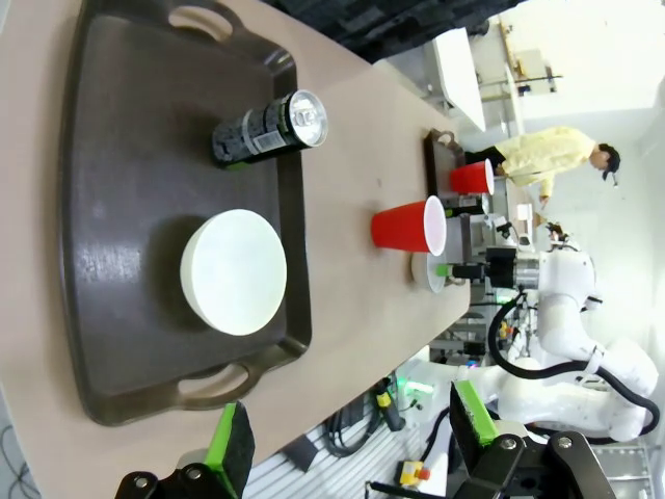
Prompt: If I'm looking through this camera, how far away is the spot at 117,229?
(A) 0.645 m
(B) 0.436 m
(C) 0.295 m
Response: C

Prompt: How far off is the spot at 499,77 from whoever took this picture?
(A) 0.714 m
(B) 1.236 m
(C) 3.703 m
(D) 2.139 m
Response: C

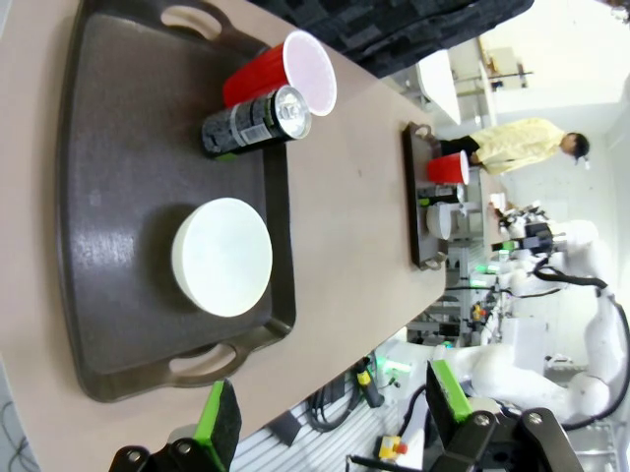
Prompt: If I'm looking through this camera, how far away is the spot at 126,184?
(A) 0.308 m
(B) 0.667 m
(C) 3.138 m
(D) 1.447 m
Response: A

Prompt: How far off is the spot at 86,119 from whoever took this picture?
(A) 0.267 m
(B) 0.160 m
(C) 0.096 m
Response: A

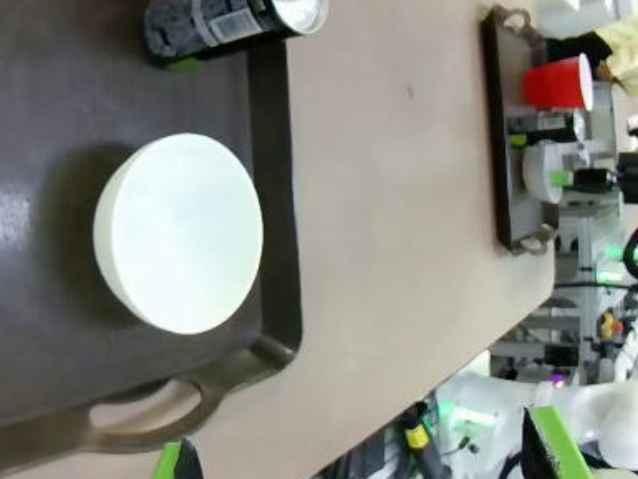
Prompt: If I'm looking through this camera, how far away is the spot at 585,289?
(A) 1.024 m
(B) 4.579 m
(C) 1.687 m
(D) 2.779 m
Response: D

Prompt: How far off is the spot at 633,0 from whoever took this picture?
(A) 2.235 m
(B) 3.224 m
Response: B

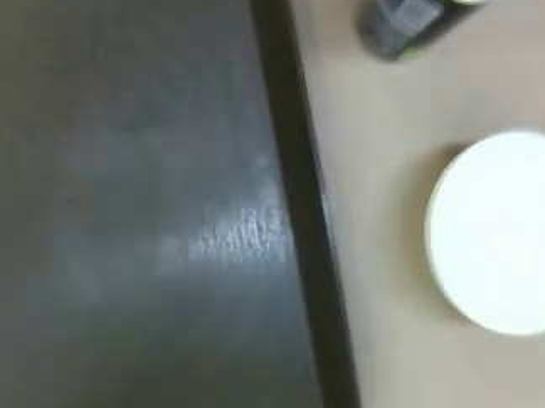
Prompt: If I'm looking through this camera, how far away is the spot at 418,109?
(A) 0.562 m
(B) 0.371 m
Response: B

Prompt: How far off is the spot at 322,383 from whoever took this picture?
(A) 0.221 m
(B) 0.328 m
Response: B

